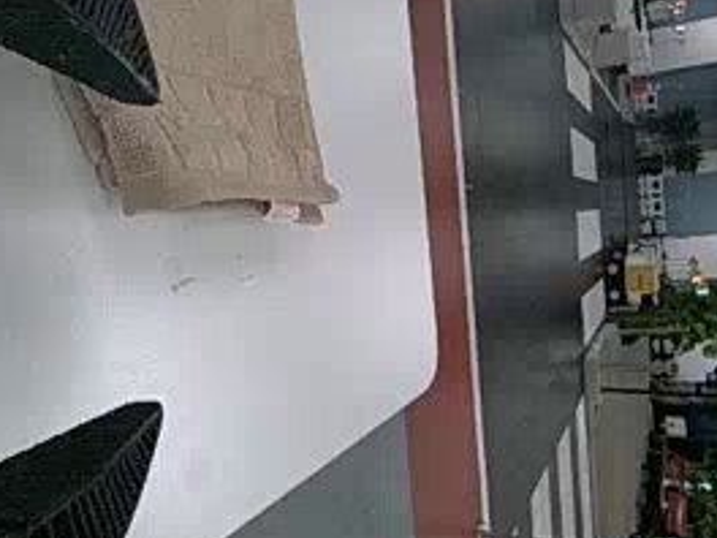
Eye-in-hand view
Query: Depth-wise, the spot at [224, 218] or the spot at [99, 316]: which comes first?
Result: the spot at [99, 316]
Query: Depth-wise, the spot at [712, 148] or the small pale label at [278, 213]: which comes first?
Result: the small pale label at [278, 213]
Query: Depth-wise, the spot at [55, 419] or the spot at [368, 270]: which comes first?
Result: the spot at [55, 419]
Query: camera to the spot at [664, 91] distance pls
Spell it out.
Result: one thousand two hundred ninety-nine centimetres
